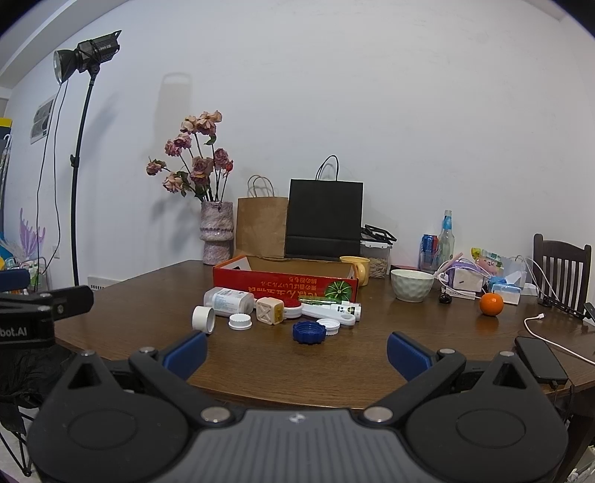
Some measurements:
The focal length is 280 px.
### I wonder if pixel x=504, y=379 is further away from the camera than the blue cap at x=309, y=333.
no

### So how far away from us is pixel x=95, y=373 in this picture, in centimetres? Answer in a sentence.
The z-distance from the camera to pixel x=95, y=373 is 6.3 cm.

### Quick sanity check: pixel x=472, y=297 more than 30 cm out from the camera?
yes

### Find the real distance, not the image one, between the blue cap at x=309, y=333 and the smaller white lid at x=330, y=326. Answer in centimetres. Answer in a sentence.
The vector from the blue cap at x=309, y=333 to the smaller white lid at x=330, y=326 has a length of 5.3 cm.

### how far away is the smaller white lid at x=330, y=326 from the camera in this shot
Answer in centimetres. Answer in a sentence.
The z-distance from the camera to the smaller white lid at x=330, y=326 is 46.1 cm.

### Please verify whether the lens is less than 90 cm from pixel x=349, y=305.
yes

